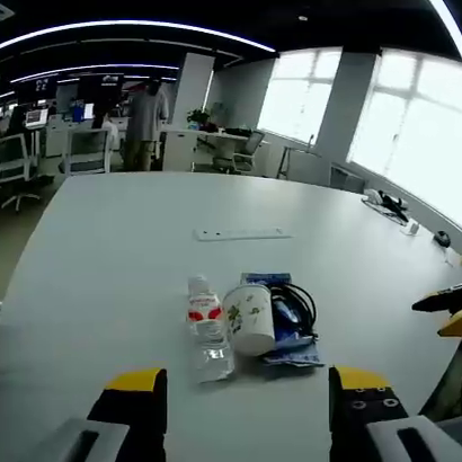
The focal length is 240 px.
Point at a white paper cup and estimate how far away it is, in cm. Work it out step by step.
Location: (247, 304)
Edge pixels: (245, 284), (252, 355)
Apparent size = √((252 − 245)² + (355 − 284)²) = 71 px
Real size ≈ 9.7 cm
Depth = focal length × real size / apparent size = 240 × 9.7 / 71 = 32.8 cm
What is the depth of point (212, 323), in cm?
31.2
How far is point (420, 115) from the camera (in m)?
1.744
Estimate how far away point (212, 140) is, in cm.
354.8
